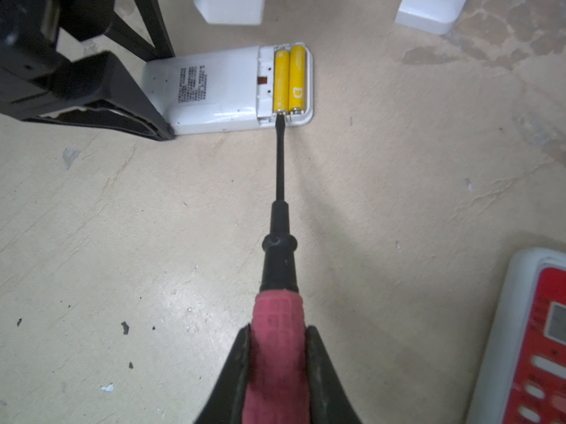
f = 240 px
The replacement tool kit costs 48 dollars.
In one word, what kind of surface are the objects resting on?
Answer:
Floor
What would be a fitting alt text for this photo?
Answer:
A slim black probe with a red handle reaches towards the open battery compartment of a white device.
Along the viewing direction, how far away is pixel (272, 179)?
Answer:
Approximately 16.2 centimetres.
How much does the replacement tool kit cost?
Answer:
48 dollars
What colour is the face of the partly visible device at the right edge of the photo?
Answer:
The face of the device is red.
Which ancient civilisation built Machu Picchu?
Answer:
The Inca
